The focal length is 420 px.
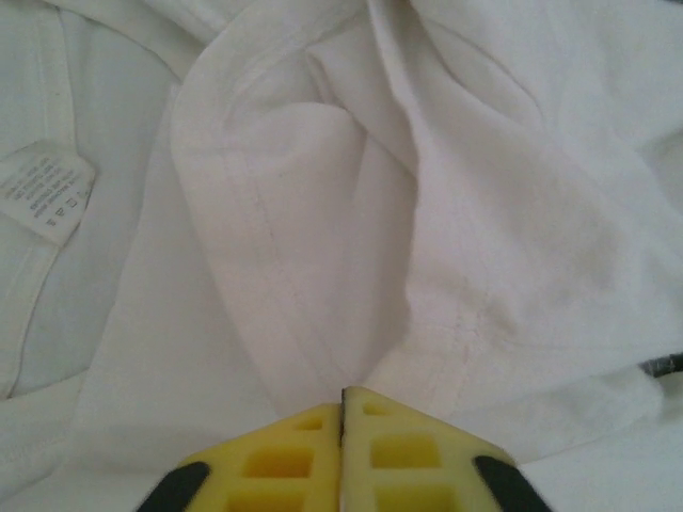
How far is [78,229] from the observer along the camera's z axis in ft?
0.495

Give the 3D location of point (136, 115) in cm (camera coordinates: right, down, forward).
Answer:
(-7.4, -5.2, 15.4)

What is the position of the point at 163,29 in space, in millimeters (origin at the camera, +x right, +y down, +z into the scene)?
(-65, -86, 156)

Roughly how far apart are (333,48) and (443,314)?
107mm

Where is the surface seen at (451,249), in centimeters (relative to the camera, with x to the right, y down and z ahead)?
(4.0, -0.3, 14.4)

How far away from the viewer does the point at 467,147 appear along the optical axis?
14.6 cm

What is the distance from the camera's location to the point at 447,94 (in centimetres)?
14.6

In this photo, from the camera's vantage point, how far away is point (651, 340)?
6.14 inches

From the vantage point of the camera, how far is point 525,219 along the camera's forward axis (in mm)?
148

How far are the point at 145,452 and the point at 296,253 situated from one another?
3.51 inches

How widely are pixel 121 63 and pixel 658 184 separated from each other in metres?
0.219

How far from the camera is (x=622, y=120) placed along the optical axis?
0.168m

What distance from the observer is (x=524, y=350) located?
0.144m

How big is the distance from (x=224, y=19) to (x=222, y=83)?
0.022 metres

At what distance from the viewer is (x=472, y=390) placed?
143 mm

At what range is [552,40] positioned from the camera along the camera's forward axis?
6.03 inches

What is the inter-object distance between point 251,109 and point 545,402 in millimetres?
161

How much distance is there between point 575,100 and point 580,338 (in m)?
0.090
